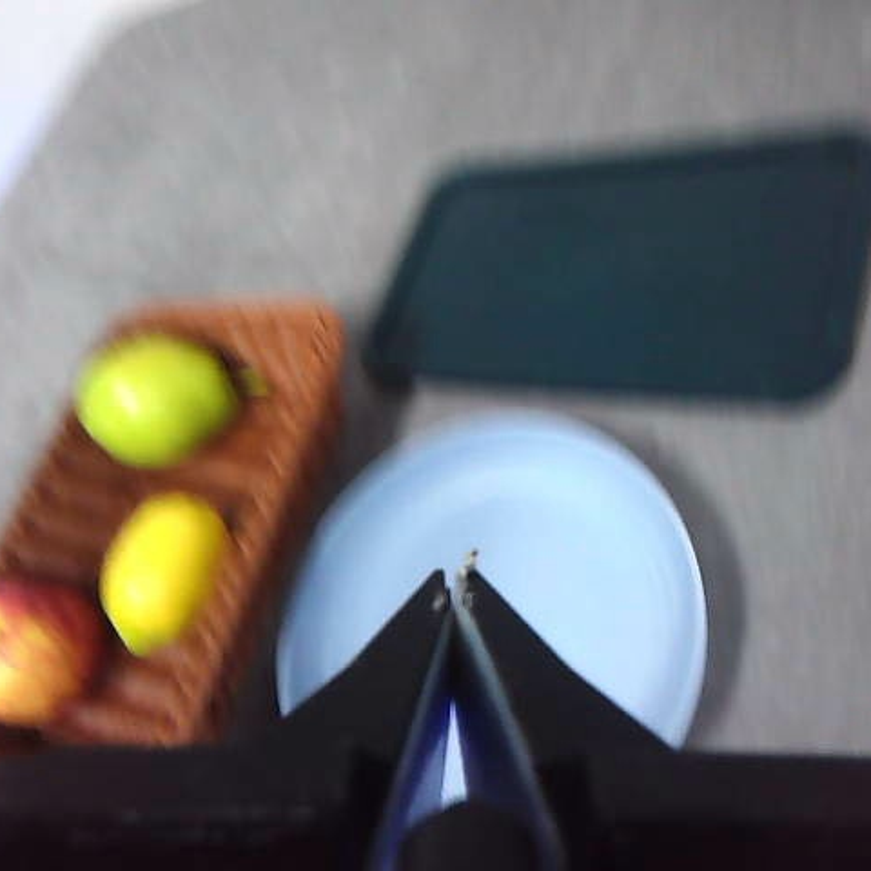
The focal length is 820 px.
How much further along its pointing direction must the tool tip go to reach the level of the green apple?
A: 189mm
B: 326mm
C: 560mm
B: 326mm

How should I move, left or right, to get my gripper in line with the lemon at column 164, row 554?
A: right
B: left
B: left

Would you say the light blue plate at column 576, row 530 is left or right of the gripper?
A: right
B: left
A: right

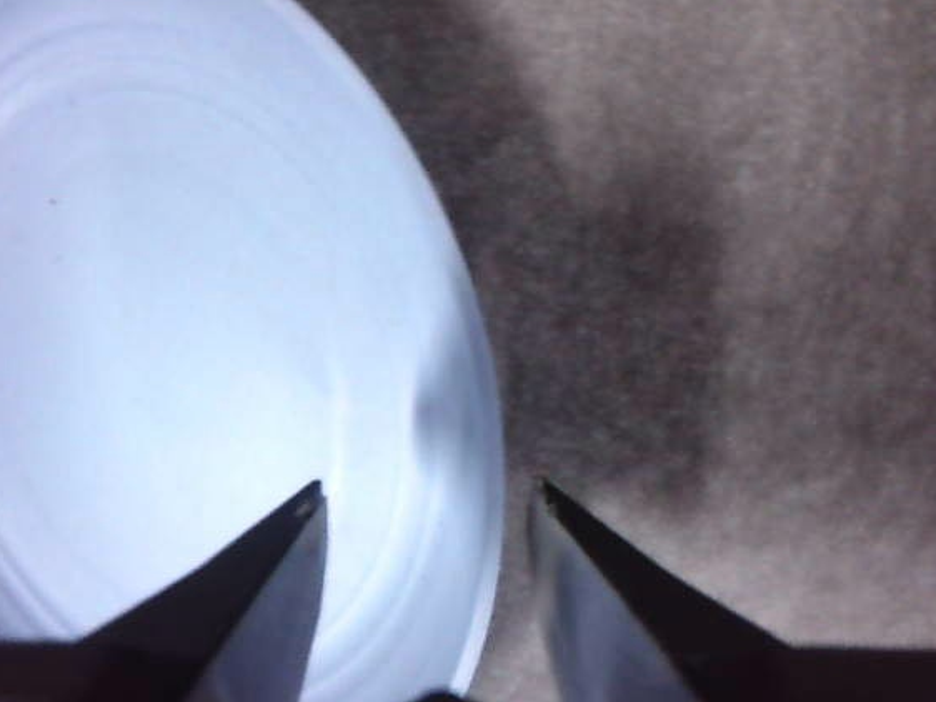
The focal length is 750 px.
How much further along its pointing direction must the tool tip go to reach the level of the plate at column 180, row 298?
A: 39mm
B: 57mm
A: 39mm

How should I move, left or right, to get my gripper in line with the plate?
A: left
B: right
A: left

